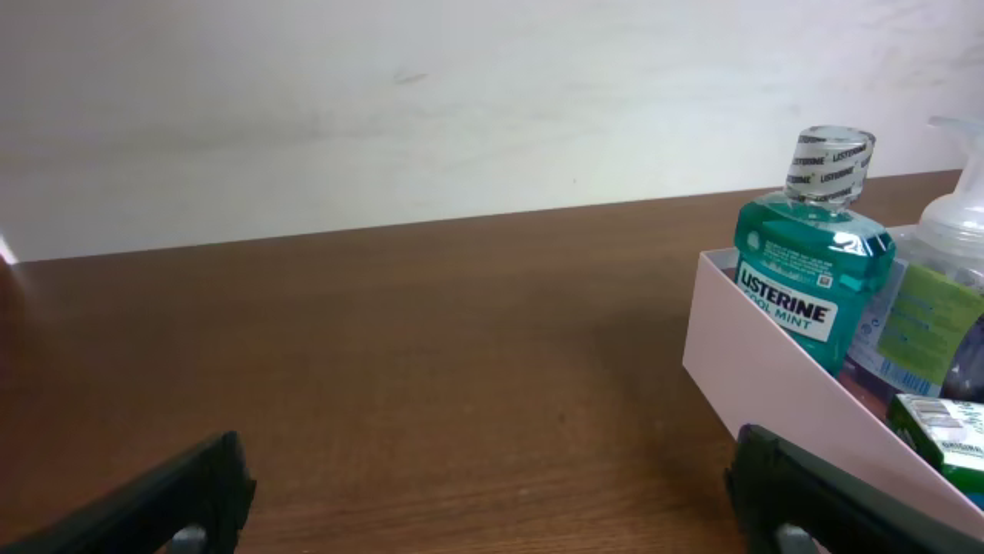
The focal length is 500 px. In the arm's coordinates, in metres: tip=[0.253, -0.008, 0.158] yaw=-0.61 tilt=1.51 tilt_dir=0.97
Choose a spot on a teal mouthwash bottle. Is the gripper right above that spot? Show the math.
Teal mouthwash bottle: at (815, 251)
Spot straight below the gripper: below the picture
Offset right in the picture ~ 0.158 m
Offset up in the picture ~ 0.156 m
Picture right, in the arm's axes = (cos(yaw), sin(yaw)) = (cos(-0.61), sin(-0.61)) = (0.820, -0.573)
Picture up, in the arm's axes = (-sin(yaw), cos(yaw)) = (0.573, 0.820)
Move = offset right * picture right + offset up * picture up = 0.158 * (0.820, -0.573) + 0.156 * (0.573, 0.820) = (0.219, 0.037) m
Goal = tip + move = (0.253, -0.008) + (0.219, 0.037) = (0.472, 0.029) m
Distance to move = sqrt(0.219**2 + 0.037**2) = 0.222 m
Lined up (within 0.02 m)? 0.222 >= 0.02, so no
